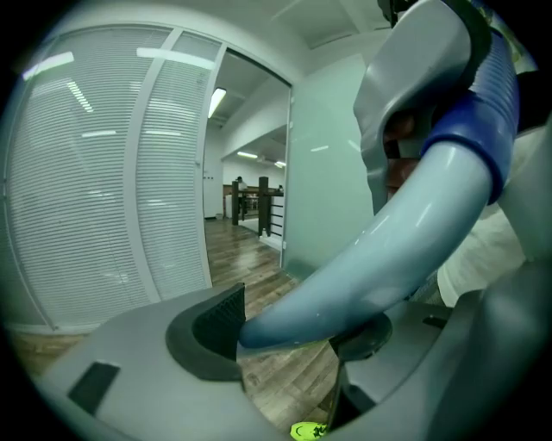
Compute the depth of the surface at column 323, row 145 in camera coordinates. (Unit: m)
Approximately 1.116 m.
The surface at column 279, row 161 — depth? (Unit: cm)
Approximately 494.4 cm.
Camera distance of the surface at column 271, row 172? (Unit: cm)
Approximately 496.5 cm.
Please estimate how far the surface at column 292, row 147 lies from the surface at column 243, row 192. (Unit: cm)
Approximately 281.6 cm.
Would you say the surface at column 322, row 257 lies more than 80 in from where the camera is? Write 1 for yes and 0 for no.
0
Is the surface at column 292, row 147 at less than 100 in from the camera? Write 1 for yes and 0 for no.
1
